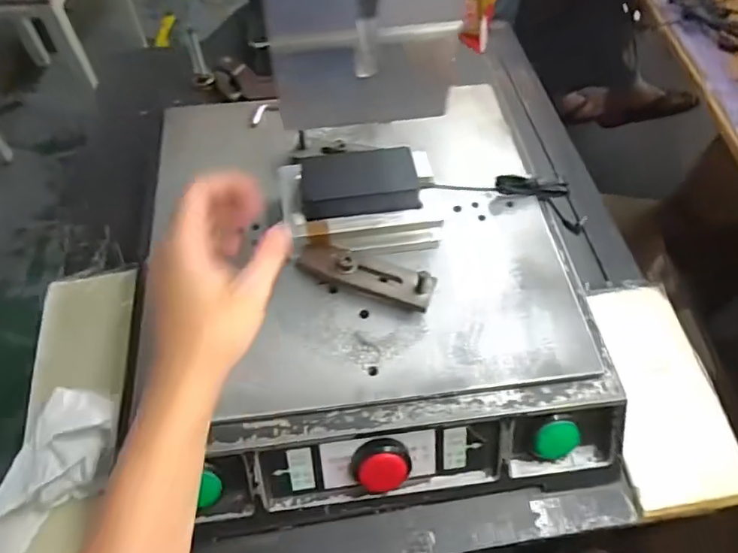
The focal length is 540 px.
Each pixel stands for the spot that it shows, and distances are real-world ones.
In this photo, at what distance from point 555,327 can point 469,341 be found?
0.237 ft

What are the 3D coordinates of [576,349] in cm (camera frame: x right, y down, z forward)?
(16.3, 5.8, 42.4)

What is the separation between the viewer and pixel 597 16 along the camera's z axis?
1284 millimetres

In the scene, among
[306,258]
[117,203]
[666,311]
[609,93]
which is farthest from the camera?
[609,93]

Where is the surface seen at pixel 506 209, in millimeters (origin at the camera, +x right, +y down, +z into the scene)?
(128, -63, 501)

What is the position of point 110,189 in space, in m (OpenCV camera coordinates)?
(-0.296, -0.099, 0.617)

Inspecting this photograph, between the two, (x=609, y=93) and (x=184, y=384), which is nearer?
(x=184, y=384)

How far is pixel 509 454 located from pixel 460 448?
0.123 feet

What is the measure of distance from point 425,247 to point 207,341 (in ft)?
0.722

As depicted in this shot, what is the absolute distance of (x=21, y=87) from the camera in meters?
1.530

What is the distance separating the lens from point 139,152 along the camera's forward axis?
66.0 cm

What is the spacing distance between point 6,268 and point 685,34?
139.9 centimetres

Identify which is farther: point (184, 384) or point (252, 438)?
point (252, 438)

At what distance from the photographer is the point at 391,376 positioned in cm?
41.2

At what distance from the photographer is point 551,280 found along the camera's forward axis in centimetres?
46.0

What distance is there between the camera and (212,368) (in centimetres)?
31.7

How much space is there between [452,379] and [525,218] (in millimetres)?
176

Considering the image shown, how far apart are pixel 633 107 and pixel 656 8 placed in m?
0.818

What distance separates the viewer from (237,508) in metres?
0.426

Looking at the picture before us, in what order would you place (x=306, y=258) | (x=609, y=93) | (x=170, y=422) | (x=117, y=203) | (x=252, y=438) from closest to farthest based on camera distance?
(x=170, y=422)
(x=252, y=438)
(x=306, y=258)
(x=117, y=203)
(x=609, y=93)

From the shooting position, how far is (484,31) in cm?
72.1

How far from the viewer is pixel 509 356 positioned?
41.9cm

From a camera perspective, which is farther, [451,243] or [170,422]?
[451,243]
